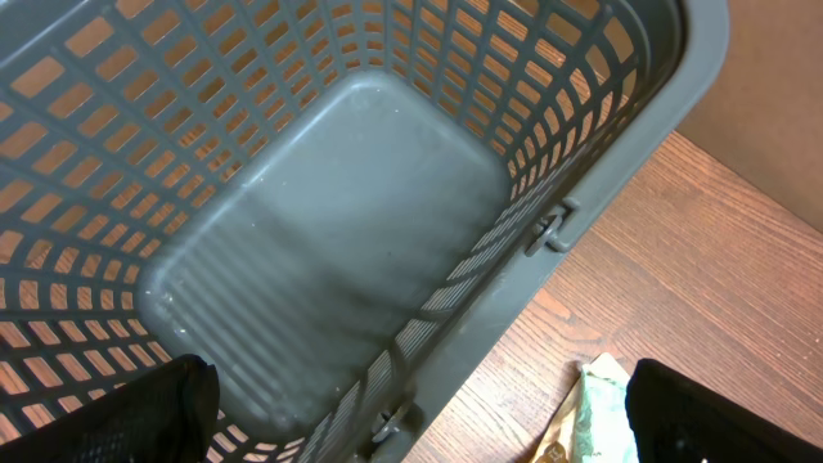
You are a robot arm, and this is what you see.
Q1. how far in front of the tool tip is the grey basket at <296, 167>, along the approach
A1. Around 36.6 centimeters forward.

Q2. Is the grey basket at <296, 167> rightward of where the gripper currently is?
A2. no

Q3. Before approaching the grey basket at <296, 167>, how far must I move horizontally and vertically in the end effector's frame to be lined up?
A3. Move the gripper 12.8 centimeters left and 6.4 centimeters down.

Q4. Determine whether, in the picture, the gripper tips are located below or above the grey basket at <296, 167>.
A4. The gripper tips appear below the grey basket at <296, 167> in the picture.

